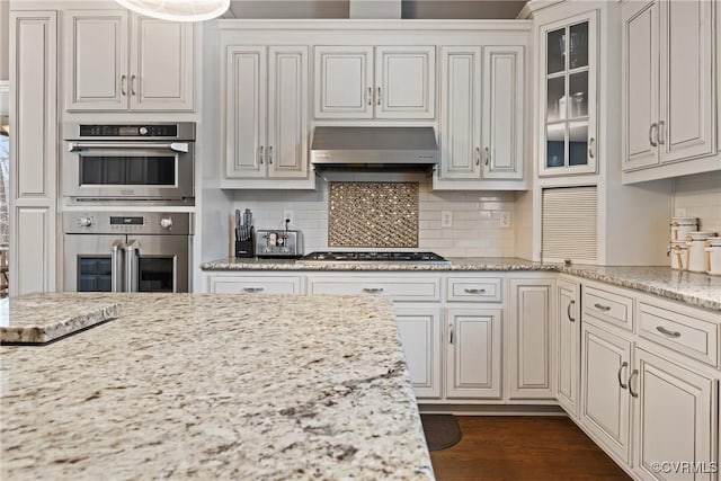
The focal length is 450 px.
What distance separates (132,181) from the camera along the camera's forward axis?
8.67ft

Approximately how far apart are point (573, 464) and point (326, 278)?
1574mm

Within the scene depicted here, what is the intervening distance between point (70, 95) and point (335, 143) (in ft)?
5.22

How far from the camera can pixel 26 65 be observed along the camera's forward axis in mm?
2646

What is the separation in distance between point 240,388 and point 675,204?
9.17 feet

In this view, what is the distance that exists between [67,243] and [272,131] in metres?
1.39

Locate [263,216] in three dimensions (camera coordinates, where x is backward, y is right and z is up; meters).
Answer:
(-3.28, -0.71, 0.17)

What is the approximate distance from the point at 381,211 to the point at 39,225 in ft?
7.03

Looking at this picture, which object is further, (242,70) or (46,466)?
(242,70)

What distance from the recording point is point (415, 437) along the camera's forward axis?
1.53 feet

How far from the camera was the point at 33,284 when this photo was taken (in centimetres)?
266

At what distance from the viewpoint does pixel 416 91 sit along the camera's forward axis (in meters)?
2.96

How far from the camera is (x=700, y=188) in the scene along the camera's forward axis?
2.37 metres

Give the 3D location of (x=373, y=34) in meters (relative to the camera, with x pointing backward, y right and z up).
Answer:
(-2.95, 0.08, 1.35)

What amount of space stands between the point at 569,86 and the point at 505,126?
0.43 metres

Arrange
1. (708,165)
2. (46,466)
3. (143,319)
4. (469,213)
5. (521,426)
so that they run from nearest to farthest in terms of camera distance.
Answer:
(46,466) < (143,319) < (708,165) < (521,426) < (469,213)

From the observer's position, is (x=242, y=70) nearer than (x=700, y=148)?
No

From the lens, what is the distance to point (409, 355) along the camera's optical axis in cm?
266

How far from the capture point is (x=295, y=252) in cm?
312

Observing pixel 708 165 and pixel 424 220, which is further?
pixel 424 220

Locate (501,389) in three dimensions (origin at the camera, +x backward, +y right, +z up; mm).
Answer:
(-2670, 840, -883)

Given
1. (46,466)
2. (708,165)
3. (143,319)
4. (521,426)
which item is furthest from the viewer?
(521,426)

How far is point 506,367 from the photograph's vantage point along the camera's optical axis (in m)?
2.67
